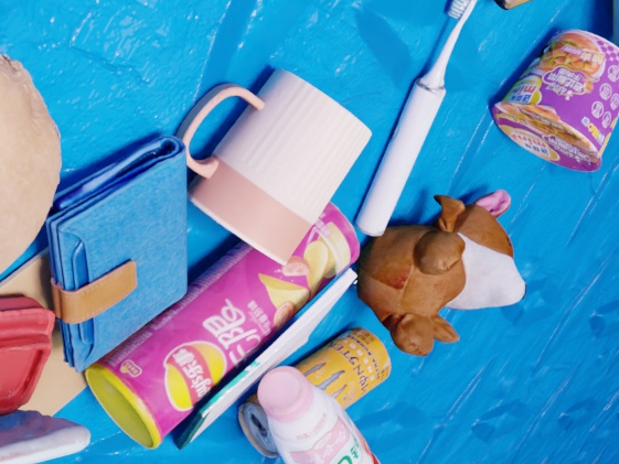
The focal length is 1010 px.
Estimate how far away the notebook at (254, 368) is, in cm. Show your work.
Opposite edges: (176, 446), (355, 275)
True span parallel to the image plane ≈ 19.3 cm
Apparent span = √((355 − 176)² + (446 − 275)²) = 248 px
Distance = focal length × true span ÷ apparent span = 1010 × 19.3 ÷ 248 = 78.6 cm
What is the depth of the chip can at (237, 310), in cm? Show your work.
Opposite edges: (110, 418), (337, 207)
True span parallel to the image plane ≈ 22.2 cm
Apparent span = √((337 − 110)² + (418 − 207)²) = 310 px
Distance = focal length × true span ÷ apparent span = 1010 × 22.2 ÷ 310 = 72.3 cm
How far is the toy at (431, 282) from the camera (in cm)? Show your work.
Opposite edges: (358, 296), (508, 200)
True span parallel to the image plane ≈ 16.6 cm
Apparent span = √((508 − 358)² + (296 − 200)²) = 178 px
Distance = focal length × true span ÷ apparent span = 1010 × 16.6 ÷ 178 = 94.2 cm
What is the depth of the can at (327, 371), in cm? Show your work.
Opposite edges: (247, 437), (382, 342)
True span parallel to the image plane ≈ 15.2 cm
Apparent span = √((382 − 247)² + (437 − 342)²) = 165 px
Distance = focal length × true span ÷ apparent span = 1010 × 15.2 ÷ 165 = 93.0 cm
